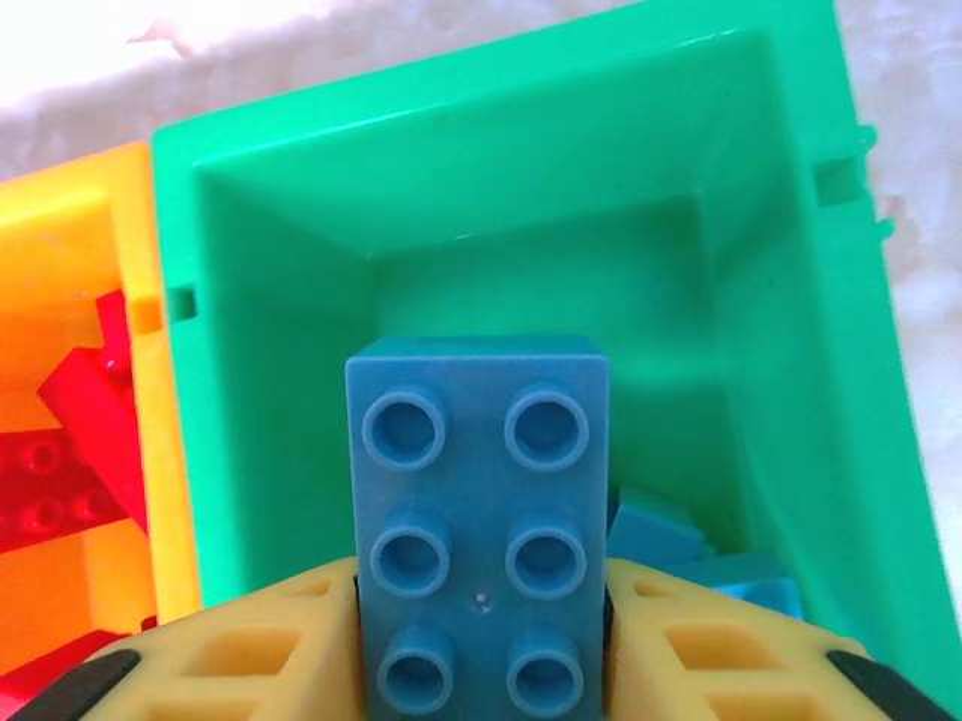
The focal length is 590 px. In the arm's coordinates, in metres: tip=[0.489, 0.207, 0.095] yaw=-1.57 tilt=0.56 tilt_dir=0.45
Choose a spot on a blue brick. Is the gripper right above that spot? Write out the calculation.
Blue brick: pixel (478, 511)
Spot straight below the gripper: (485, 590)
Offset right in the picture ≈ 0.005 m
Offset up in the picture ≈ 0.017 m
Picture right, in the arm's axes = (cos(yaw), sin(yaw)) = (cos(-1.57), sin(-1.57)) = (0.001, -1.000)
Picture up, in the arm's axes = (-sin(yaw), cos(yaw)) = (1.000, 0.001)
Move = offset right × picture right + offset up × picture up = 0.005 × (0.001, -1.000) + 0.017 × (1.000, 0.001) = (0.017, -0.005) m
New position = tip + move = (0.489, 0.207) + (0.017, -0.005) = (0.506, 0.202) m
Distance to move = √(0.017² + (-0.005)²) = 0.018 m
Lined up (within 0.02 m)? 0.018 < 0.02, so yes
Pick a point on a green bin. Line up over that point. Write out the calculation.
Green bin: pixel (451, 162)
Spot straight below the gripper: (485, 590)
Offset right in the picture ≈ -0.013 m
Offset up in the picture ≈ 0.078 m
Picture right, in the arm's axes = (cos(yaw), sin(yaw)) = (cos(-1.57), sin(-1.57)) = (0.001, -1.000)
Picture up, in the arm's axes = (-sin(yaw), cos(yaw)) = (1.000, 0.001)
Move = offset right × picture right + offset up × picture up = -0.013 × (0.001, -1.000) + 0.078 × (1.000, 0.001) = (0.078, 0.013) m
New position = tip + move = (0.489, 0.207) + (0.078, 0.013) = (0.567, 0.220) m
Distance to move = √(0.078² + 0.013²) = 0.079 m
Already lined up (within 0.02 m)? 0.079 ≥ 0.02, so no
